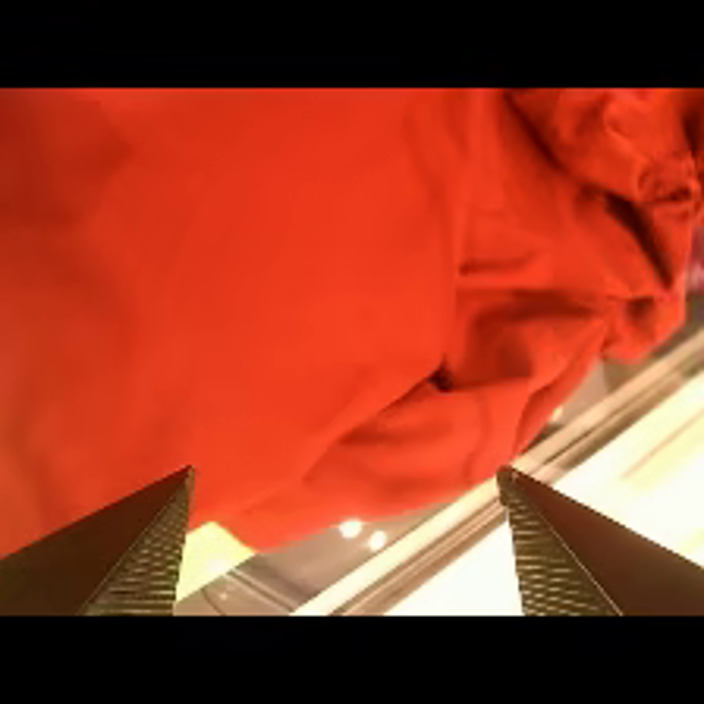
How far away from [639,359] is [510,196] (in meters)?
0.15

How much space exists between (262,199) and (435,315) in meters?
0.11

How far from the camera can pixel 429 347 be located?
1.207 ft

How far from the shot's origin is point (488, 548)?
16.54 inches

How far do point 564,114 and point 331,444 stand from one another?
9.03 inches

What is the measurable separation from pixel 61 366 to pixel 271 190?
11.0cm

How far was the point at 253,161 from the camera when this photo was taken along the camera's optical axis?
11.88 inches

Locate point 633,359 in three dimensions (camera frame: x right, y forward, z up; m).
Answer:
(0.191, 0.473, 0.003)

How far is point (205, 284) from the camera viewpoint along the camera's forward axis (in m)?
0.29

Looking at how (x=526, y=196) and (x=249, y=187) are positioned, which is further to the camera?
(x=526, y=196)

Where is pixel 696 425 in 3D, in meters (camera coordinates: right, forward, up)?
(0.253, 0.520, -0.042)

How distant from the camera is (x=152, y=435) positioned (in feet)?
0.90

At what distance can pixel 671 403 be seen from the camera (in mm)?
505

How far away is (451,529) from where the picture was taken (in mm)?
408

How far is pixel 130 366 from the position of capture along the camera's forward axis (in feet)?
0.89

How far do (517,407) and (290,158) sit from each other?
17.1 cm

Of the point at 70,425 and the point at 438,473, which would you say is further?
the point at 438,473

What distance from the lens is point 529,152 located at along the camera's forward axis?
0.42 metres

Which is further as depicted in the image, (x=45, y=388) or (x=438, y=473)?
(x=438, y=473)

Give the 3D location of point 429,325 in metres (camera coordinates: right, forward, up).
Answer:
(0.049, 0.368, 0.019)

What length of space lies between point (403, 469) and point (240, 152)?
16.2cm
